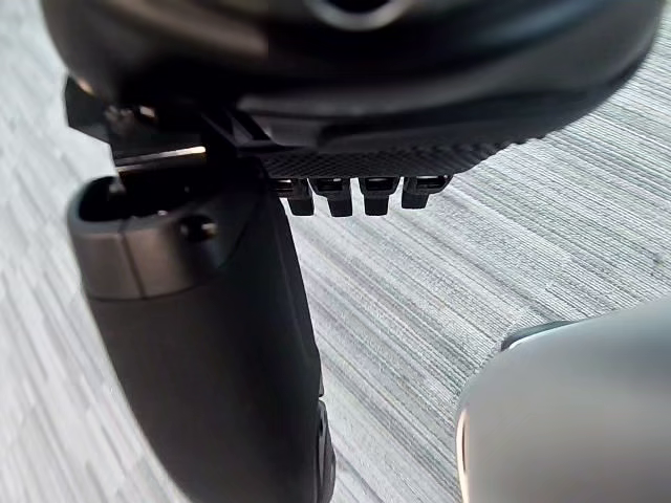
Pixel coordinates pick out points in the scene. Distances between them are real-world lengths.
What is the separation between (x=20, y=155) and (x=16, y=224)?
0.298m

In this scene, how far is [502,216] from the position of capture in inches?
21.76

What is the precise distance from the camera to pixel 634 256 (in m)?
0.479

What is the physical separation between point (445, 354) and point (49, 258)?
124.9 centimetres

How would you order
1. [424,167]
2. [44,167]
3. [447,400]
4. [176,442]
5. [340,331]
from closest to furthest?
[176,442] < [424,167] < [447,400] < [340,331] < [44,167]

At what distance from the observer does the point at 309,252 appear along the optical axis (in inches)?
26.55

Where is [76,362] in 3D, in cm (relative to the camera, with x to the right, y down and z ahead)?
(-77.4, 30.4, 90.2)

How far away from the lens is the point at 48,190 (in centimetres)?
108.9

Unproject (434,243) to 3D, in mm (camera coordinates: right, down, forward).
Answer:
(170, -24, 585)

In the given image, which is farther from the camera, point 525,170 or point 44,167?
point 44,167

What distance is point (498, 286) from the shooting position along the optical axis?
1.760 feet

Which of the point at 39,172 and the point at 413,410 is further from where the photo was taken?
the point at 39,172

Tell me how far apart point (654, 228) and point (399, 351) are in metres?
0.441

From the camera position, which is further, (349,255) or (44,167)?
(44,167)

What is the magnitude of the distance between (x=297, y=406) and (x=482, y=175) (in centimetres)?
60.4

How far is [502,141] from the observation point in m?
0.064

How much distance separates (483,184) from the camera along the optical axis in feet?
1.878

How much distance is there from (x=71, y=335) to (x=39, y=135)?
826mm

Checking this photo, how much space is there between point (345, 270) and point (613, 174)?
1.574ft

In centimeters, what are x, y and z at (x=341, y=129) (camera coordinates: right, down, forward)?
(0.0, -2.1, 5.3)

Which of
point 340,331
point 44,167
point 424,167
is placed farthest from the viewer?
point 44,167

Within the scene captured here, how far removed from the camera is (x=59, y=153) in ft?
3.611

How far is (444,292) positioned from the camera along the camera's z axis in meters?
0.565
